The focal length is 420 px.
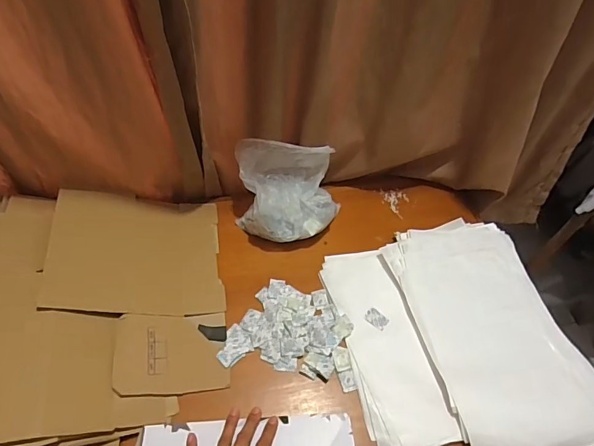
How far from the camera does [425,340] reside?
746 mm

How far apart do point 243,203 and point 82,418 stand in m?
0.517

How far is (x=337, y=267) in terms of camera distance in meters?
0.849

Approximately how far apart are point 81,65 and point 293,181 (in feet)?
1.427

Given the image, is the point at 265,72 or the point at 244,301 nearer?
the point at 265,72

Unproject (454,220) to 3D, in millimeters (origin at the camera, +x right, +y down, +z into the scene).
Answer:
(343, -6, 923)

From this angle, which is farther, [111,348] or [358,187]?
[358,187]

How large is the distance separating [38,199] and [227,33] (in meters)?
0.479

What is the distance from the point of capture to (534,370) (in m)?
0.722

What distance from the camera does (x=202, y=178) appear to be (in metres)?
0.859

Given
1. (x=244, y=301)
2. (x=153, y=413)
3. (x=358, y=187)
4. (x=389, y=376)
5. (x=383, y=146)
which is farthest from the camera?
(x=358, y=187)

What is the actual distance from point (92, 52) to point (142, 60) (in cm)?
7.0

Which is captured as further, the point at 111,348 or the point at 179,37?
the point at 111,348

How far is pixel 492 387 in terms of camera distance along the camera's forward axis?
0.691 m

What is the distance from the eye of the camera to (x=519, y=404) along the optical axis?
0.683 m

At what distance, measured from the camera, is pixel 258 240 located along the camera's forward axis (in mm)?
886

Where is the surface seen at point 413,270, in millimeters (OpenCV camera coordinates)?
(227, 93, 825)

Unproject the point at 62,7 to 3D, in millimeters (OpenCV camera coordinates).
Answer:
(-310, -284, 540)

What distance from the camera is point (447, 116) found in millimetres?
851

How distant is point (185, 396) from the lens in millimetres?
681

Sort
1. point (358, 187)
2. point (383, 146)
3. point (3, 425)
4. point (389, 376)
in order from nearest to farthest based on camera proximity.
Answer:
point (3, 425) < point (389, 376) < point (383, 146) < point (358, 187)

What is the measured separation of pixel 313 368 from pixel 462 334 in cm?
27.0

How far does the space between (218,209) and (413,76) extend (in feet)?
1.582
